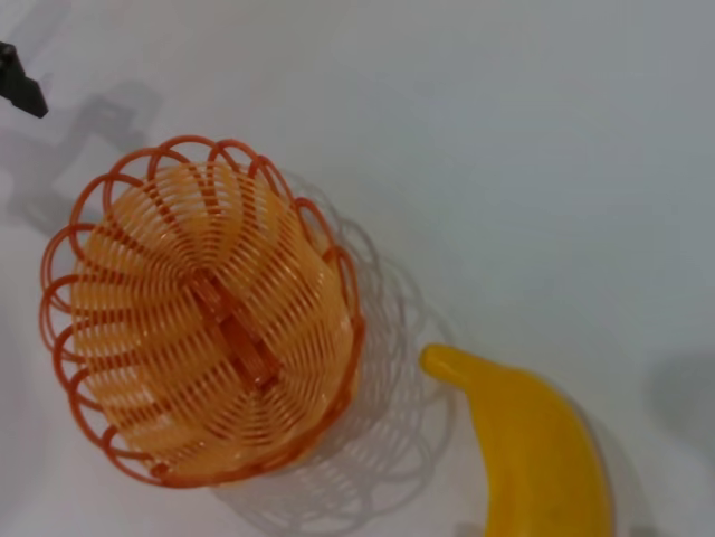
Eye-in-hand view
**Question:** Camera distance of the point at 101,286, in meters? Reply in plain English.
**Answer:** In this image, the depth of the point at 101,286 is roughly 0.329 meters.

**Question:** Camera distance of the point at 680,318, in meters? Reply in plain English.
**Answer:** In this image, the depth of the point at 680,318 is roughly 0.251 meters.

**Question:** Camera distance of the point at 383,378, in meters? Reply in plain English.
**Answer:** In this image, the depth of the point at 383,378 is roughly 0.281 meters.

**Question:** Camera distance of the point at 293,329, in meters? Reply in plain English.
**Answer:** In this image, the depth of the point at 293,329 is roughly 0.299 meters.

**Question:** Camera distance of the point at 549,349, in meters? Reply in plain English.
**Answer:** In this image, the depth of the point at 549,349 is roughly 0.262 meters.

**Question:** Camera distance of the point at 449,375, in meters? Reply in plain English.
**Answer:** In this image, the depth of the point at 449,375 is roughly 0.256 meters.

